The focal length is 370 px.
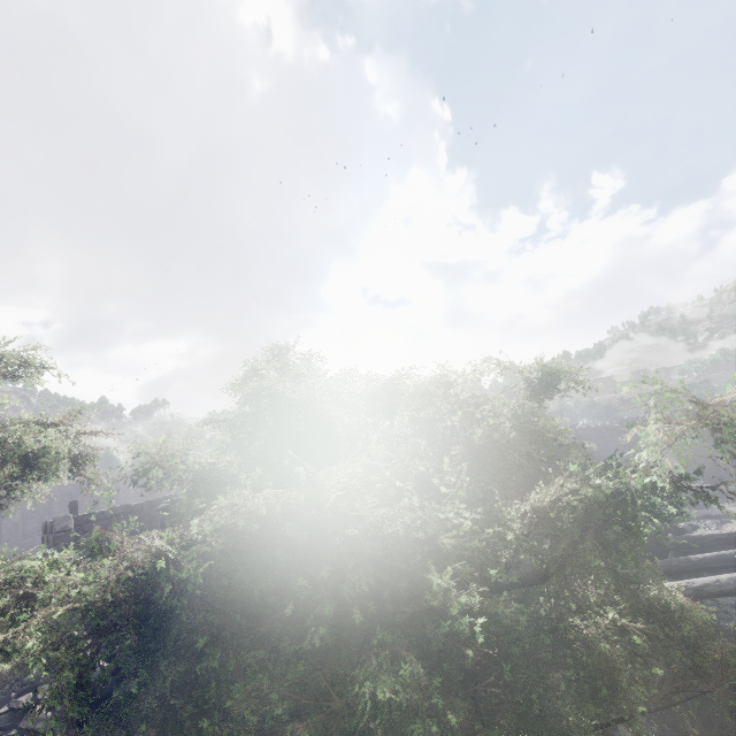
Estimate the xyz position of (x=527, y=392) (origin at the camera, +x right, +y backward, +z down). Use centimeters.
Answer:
(213, -493, 33)

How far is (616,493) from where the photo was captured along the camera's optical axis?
288 cm

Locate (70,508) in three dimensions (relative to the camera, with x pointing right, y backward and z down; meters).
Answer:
(-13.22, -16.36, 6.26)

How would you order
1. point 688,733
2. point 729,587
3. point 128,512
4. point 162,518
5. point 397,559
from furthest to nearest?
point 128,512 → point 162,518 → point 729,587 → point 688,733 → point 397,559

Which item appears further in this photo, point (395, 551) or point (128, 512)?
point (128, 512)

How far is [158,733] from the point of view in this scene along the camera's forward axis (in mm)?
4363

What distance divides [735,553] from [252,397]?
13307 mm

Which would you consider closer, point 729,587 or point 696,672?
point 696,672

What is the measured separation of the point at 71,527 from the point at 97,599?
40.2ft

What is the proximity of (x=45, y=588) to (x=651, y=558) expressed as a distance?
20596 millimetres

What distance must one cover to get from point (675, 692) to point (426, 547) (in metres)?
3.89

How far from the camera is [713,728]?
25.0 feet

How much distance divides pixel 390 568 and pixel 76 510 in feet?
64.8

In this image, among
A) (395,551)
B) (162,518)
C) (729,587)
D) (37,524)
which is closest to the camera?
(395,551)

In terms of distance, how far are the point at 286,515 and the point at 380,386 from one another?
477cm

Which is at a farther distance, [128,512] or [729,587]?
[128,512]

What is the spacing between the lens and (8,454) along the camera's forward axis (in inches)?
247

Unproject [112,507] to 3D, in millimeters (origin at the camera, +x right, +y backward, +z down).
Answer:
(-10620, -15273, 5799)

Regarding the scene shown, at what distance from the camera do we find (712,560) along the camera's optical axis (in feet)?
33.3

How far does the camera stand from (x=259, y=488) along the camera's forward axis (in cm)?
454

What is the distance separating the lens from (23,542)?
33438mm

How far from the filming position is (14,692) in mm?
10547

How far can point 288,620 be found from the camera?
2.49 meters
